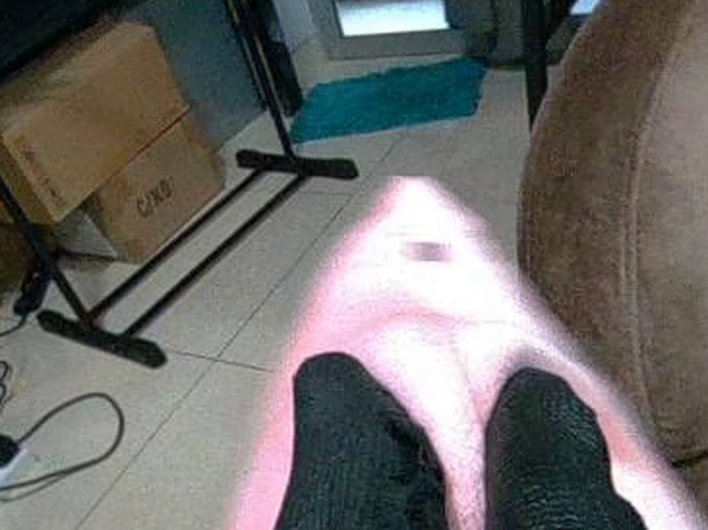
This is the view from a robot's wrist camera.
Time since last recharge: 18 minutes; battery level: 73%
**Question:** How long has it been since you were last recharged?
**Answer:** It has been 18 minutes since my last recharge.

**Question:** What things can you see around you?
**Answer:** Cardboard boxes, teal mat, brown upholstery, black metal frame, cable

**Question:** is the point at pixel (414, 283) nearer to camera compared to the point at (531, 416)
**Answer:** No.

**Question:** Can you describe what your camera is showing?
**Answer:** Past my two dark gripper fingers and a bright pinkish-white shape, I see a room with stacked boxes under a black-framed stand, a teal mat and a brown upholstered piece of furniture.

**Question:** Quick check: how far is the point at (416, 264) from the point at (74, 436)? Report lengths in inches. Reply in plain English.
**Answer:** As the crow flies, the point at (416, 264) to the point at (74, 436) is 52.8 in.

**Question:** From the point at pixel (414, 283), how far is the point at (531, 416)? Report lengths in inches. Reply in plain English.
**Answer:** The straight-line distance between the point at pixel (414, 283) and the point at (531, 416) is 1.8 in.

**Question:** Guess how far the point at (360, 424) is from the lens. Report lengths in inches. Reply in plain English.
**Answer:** The point at (360, 424) sits 2.9 in from the camera.

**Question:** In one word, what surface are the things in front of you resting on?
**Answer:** Floor

